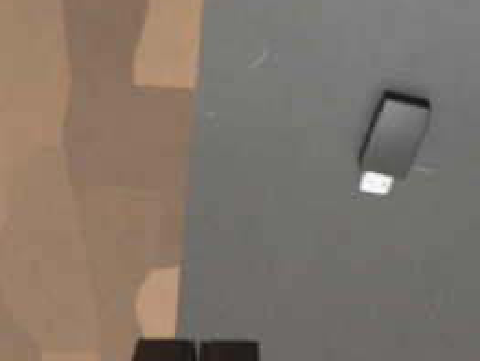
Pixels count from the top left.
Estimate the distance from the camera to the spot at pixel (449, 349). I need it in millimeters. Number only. 259
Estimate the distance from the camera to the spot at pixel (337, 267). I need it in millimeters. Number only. 241
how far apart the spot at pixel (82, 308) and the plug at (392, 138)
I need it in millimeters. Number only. 117
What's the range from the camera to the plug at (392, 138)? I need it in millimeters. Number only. 206
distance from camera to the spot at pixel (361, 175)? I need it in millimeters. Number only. 221
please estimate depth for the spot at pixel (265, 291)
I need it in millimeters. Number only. 248
